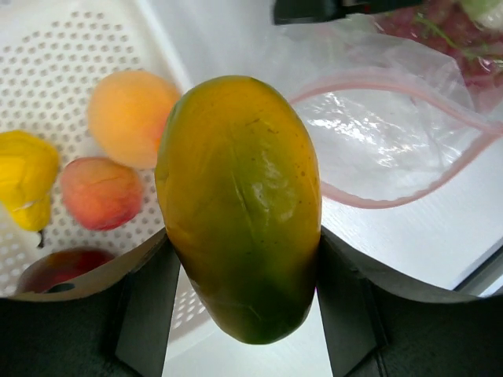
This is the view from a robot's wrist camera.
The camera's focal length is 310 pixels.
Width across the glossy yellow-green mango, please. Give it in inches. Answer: About 2.2 in across.
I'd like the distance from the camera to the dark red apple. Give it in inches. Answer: 9.7 in or so.
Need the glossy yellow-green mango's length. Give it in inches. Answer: It measures roughly 4.1 in.
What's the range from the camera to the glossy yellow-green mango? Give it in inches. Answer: The camera is 3.7 in from the glossy yellow-green mango.
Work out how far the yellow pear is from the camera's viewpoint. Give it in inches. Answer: Maybe 10.0 in.
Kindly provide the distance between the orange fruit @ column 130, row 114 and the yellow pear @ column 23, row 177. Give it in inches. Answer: 4.6 in or so.
